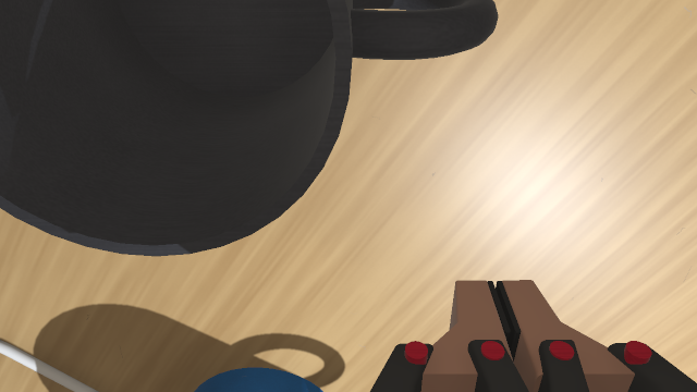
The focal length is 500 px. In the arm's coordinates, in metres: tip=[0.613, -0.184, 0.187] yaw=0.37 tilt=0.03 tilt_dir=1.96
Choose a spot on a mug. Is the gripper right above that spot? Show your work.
Mug: at (190, 108)
Going straight down, the gripper lands at: (433, 145)
Offset right in the image ≈ -0.093 m
Offset up in the image ≈ 0.026 m
Image right, in the arm's axes = (cos(yaw), sin(yaw)) = (cos(0.37), sin(0.37)) = (0.932, 0.362)
Image up, in the arm's axes = (-sin(yaw), cos(yaw)) = (-0.362, 0.932)
Move = offset right × image right + offset up × image up = -0.093 × (0.932, 0.362) + 0.026 × (-0.362, 0.932) = (-0.096, -0.009) m
Target = tip + move = (0.613, -0.184) + (-0.096, -0.009) = (0.517, -0.193) m
Length of the move = √((-0.096)² + (-0.009)²) = 0.096 m
Lined up (within 0.02 m)? 0.096 ≥ 0.02, so no
